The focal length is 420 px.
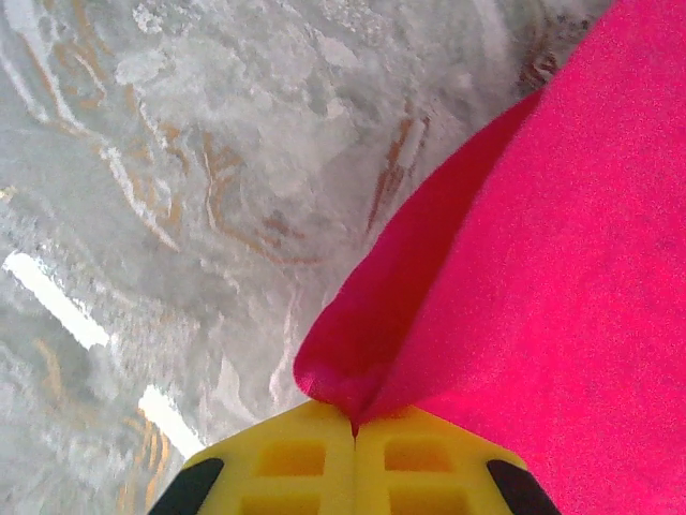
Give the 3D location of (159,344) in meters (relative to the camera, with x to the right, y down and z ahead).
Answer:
(-0.073, 0.033, 0.161)

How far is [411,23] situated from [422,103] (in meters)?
0.030

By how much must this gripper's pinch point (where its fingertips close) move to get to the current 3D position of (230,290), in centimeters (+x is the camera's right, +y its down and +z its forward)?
(-4.7, -2.3, 7.1)

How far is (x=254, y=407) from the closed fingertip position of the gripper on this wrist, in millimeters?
99

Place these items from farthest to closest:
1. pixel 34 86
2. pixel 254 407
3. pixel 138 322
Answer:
pixel 254 407 > pixel 138 322 > pixel 34 86

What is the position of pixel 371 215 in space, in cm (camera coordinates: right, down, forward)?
(1.0, -1.8, 17.3)

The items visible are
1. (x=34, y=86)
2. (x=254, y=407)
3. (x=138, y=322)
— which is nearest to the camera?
(x=34, y=86)

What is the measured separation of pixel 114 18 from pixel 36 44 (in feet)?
0.080

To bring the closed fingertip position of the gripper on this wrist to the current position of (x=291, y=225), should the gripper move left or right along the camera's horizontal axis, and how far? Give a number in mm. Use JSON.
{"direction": "left", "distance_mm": 24}

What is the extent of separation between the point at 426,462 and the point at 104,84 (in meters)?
0.147

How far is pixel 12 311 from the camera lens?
0.144 metres

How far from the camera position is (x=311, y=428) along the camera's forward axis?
0.239 ft

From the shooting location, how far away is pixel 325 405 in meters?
0.082

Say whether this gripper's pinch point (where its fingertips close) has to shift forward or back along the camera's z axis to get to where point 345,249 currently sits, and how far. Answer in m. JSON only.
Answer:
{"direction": "forward", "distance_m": 0.081}

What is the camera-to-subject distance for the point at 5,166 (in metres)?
0.135

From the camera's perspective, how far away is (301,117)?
15.7 cm

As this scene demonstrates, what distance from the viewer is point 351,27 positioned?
0.155m

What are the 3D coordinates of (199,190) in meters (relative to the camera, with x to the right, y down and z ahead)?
(-0.054, -0.025, 0.153)

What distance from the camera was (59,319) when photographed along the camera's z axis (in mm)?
149

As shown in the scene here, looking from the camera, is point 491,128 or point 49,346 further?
point 491,128

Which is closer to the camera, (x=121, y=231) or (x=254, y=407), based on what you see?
(x=121, y=231)

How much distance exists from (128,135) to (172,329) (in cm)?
7.2

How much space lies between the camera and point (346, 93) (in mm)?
160

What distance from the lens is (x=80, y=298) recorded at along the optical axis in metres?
0.149

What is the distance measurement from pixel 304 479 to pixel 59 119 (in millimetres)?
139

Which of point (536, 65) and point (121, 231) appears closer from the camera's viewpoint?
point (121, 231)

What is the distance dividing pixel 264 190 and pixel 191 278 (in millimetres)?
43
